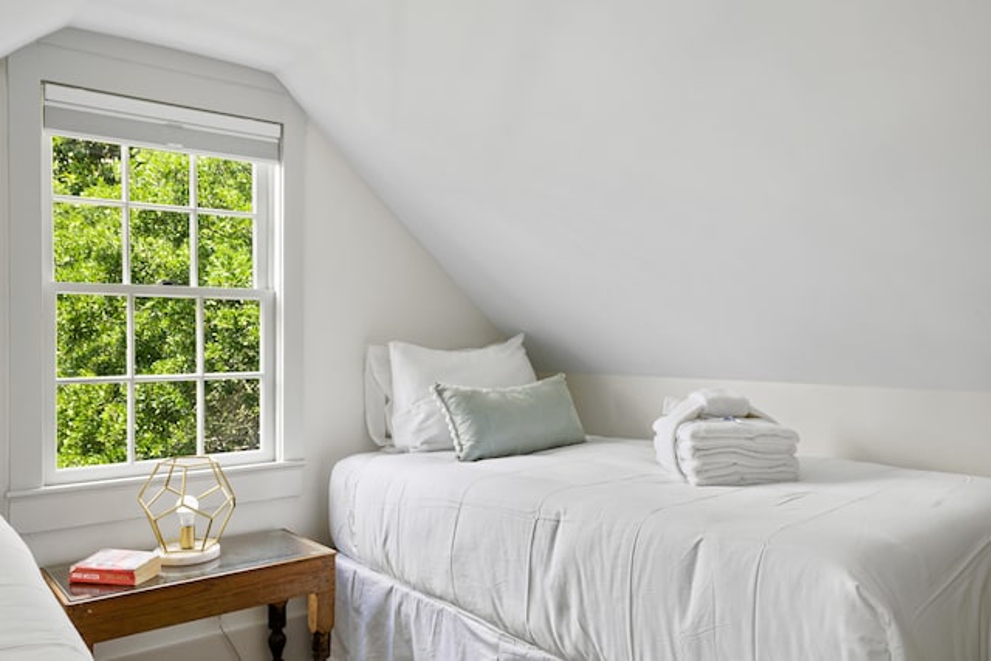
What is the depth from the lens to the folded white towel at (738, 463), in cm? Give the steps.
Opposite edges: (679, 463), (798, 464)
Actual span across the view ~ 34.7 cm
Apparent span = sqrt((798 - 679)**2 + (464 - 463)**2) = 119 px
Focal length ~ 770 px
Distance = focal length * actual span / apparent span = 770 * 34.7 / 119 = 224.5 cm
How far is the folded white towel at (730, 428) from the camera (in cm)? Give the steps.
Opposite edges: (678, 429), (795, 432)
Actual span across the view ~ 34.7 cm
Apparent span = sqrt((795 - 678)**2 + (432 - 429)**2) = 117 px
Distance = focal length * actual span / apparent span = 770 * 34.7 / 117 = 228.4 cm
